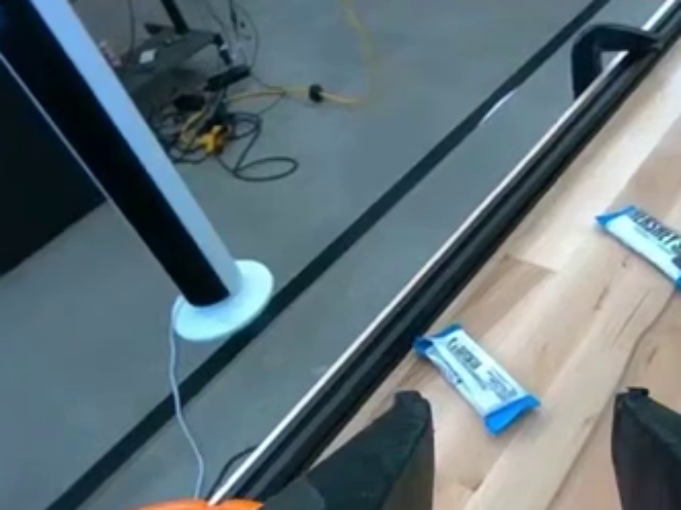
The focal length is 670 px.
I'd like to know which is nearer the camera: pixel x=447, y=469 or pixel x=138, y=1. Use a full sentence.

When pixel x=447, y=469 and pixel x=138, y=1 are compared by distance to the camera, the closer is pixel x=447, y=469.

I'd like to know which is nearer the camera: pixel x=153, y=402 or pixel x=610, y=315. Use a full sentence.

In the depth comparison of pixel x=153, y=402 and pixel x=610, y=315, the closer one is pixel x=610, y=315.

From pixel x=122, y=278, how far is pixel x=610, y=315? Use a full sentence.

The distance from pixel x=122, y=278 to pixel x=610, y=315 is 2.00 meters.

